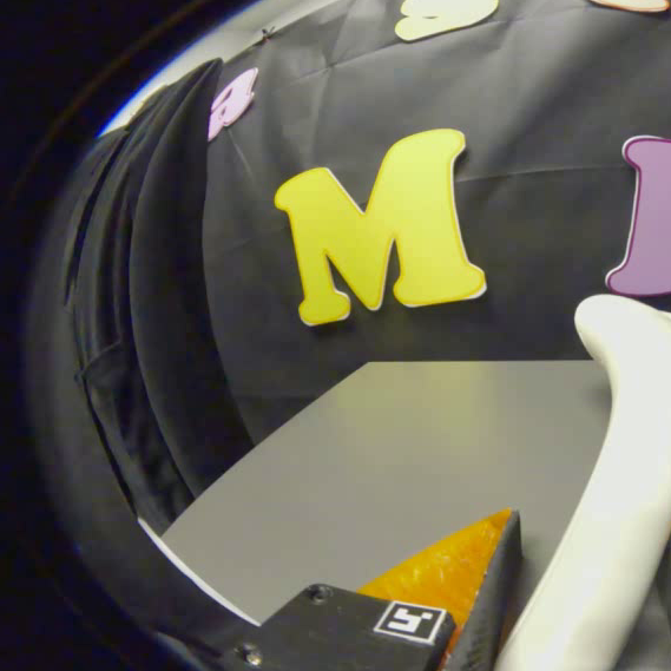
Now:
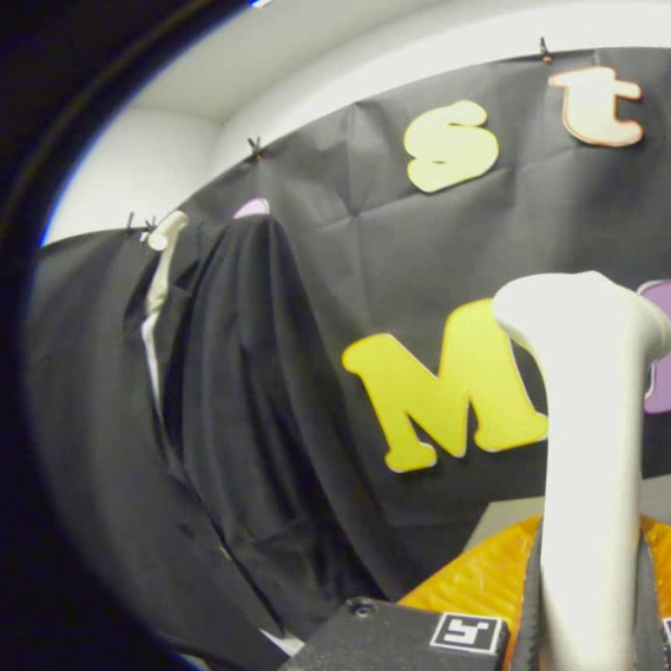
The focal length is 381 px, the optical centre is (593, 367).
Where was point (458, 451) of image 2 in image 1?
[373, 303]
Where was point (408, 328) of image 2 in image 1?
[347, 162]
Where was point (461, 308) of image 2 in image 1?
[407, 138]
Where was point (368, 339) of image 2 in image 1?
[305, 173]
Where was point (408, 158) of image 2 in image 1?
[400, 17]
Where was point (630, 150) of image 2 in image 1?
[649, 17]
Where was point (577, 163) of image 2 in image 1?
[583, 20]
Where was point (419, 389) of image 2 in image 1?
[343, 228]
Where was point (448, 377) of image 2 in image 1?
[376, 215]
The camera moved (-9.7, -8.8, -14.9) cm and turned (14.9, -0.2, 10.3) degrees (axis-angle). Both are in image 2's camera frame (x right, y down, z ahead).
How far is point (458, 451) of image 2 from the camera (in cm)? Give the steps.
In image 1: (373, 303)
Lens distortion: too large to triangulate
Depth: about 68.3 cm
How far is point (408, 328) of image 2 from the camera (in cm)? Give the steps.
In image 1: (347, 162)
Lens distortion: too large to triangulate
Depth: about 64.8 cm
